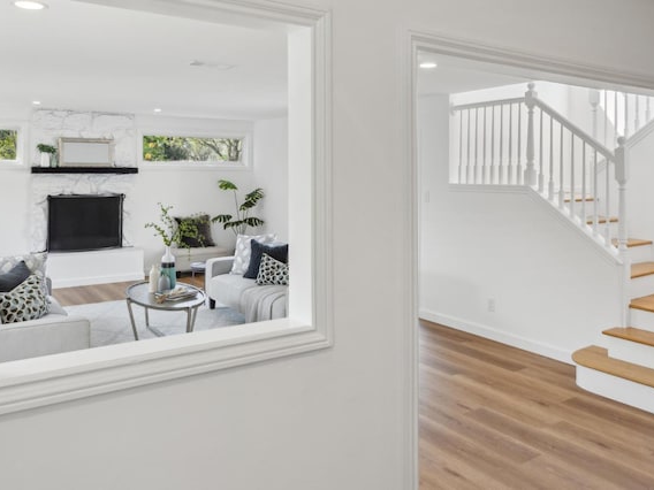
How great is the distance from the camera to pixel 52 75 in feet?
16.3

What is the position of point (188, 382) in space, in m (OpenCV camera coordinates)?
(-0.44, 0.43, 1.74)

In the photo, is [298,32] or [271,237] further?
[271,237]

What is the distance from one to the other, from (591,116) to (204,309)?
15.3ft

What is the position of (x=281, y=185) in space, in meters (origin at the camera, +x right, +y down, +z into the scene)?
(-0.72, -0.95, 8.80)

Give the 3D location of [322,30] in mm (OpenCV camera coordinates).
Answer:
(-14, -734, 1885)

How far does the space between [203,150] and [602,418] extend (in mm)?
7453

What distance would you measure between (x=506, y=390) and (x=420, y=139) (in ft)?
9.45

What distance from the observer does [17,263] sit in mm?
4485

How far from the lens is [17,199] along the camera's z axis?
756 cm

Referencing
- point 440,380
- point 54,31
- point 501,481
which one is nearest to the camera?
point 501,481

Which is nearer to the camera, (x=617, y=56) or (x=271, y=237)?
(x=617, y=56)

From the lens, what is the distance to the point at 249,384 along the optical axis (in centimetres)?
184

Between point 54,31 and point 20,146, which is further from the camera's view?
point 20,146

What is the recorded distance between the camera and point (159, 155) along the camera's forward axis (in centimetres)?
877

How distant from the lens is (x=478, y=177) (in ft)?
17.3

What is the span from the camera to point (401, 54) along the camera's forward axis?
2.06 meters

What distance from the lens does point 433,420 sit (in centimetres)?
337

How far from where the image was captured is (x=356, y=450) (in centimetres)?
206

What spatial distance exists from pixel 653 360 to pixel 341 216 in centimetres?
291

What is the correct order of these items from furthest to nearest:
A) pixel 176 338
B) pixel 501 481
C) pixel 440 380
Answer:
1. pixel 440 380
2. pixel 501 481
3. pixel 176 338

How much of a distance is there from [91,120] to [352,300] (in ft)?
23.4

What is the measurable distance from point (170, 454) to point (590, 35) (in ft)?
8.49
